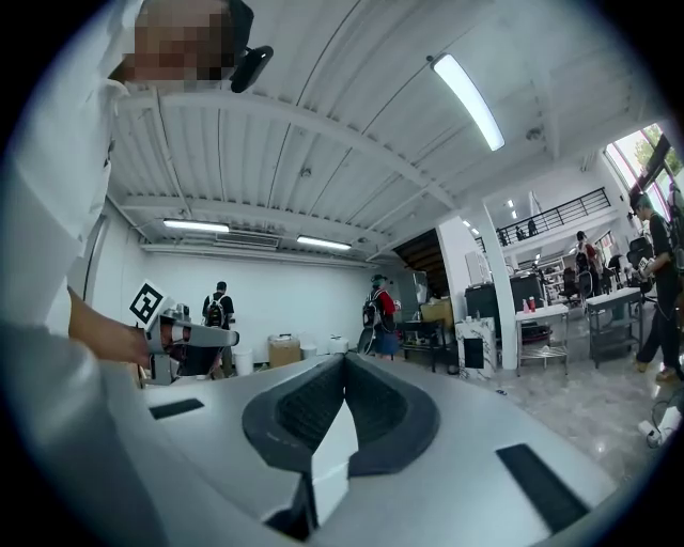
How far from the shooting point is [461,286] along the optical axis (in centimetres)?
287.2

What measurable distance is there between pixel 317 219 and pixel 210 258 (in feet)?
9.228

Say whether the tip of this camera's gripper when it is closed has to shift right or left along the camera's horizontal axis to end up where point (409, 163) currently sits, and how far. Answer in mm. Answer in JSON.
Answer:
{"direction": "right", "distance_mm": 881}

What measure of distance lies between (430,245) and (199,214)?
16.433ft

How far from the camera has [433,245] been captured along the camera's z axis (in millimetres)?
3677

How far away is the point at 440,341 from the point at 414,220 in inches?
100.31

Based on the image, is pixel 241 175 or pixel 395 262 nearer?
pixel 241 175

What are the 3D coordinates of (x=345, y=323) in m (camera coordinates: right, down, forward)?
(0.037, 1.400, 4.556)

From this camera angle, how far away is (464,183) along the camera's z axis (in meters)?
2.070

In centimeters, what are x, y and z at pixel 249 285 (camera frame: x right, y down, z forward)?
(-228.6, 25.9, 354.6)

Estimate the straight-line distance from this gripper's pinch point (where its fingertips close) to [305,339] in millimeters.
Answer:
4193

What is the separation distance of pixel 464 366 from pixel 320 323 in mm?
3368

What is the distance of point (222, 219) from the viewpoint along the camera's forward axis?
2550mm

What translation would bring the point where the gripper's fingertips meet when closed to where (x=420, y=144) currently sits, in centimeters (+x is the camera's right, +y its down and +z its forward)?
(91.9, -161.9, 140.6)

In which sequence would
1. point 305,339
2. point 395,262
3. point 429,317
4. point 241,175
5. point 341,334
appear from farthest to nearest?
point 395,262 → point 341,334 → point 305,339 → point 429,317 → point 241,175

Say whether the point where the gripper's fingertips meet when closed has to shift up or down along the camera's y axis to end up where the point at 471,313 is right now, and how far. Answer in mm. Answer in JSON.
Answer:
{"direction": "down", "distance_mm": 642}

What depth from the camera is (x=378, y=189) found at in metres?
2.333

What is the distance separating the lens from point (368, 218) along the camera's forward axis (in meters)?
3.147

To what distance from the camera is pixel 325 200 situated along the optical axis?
251.7 cm

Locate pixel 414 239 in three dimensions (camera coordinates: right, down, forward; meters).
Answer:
(1.776, -0.899, 3.866)

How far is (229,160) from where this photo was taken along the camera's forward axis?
1.473 meters

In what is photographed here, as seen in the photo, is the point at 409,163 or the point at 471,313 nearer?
the point at 409,163

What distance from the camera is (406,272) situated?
3735 mm

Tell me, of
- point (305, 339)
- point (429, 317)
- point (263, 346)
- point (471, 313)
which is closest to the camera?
point (471, 313)

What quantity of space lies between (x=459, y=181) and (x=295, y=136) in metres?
2.455

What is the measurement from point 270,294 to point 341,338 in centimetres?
212.8
